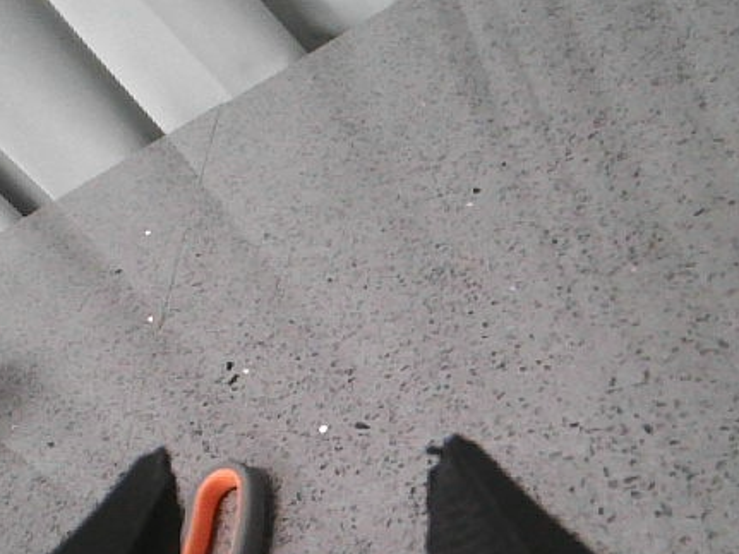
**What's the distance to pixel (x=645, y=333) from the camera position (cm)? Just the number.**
26.5

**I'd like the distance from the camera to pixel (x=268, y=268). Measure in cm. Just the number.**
41.6

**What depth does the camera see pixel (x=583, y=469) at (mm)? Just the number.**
242

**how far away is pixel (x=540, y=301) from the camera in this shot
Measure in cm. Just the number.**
29.8

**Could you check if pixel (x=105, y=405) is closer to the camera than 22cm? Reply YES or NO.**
NO

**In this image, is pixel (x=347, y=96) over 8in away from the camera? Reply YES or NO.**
YES

